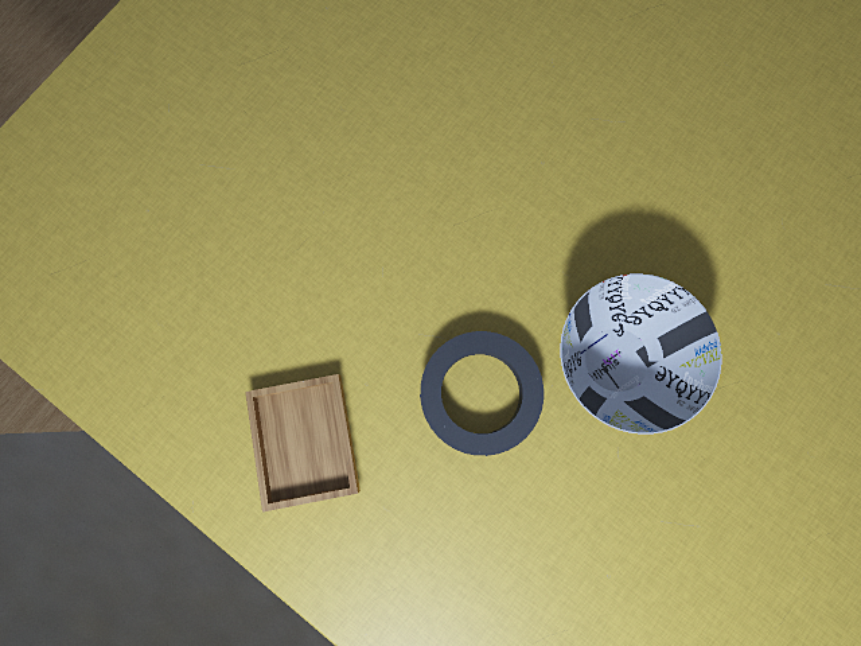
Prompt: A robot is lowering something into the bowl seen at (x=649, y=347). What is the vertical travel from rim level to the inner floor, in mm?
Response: Approximately 68 mm

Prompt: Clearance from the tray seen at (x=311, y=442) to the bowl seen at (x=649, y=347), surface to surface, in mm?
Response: Approximately 204 mm

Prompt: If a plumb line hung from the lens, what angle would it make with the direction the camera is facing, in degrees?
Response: Approximately 9 deg

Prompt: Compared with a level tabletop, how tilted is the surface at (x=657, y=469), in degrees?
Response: Approximately 0 deg

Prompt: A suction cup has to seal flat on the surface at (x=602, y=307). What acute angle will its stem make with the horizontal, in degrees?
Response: Approximately 32 deg

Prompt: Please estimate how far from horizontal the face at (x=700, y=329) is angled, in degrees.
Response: Approximately 69 deg

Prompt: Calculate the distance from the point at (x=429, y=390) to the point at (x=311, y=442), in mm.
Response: Approximately 124 mm

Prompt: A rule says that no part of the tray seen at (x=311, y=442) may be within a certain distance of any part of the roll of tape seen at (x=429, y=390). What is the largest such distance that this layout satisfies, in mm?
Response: Approximately 72 mm

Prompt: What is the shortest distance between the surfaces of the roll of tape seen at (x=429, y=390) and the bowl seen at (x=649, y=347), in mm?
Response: Approximately 28 mm

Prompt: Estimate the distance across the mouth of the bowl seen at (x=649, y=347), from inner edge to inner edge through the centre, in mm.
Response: Approximately 135 mm

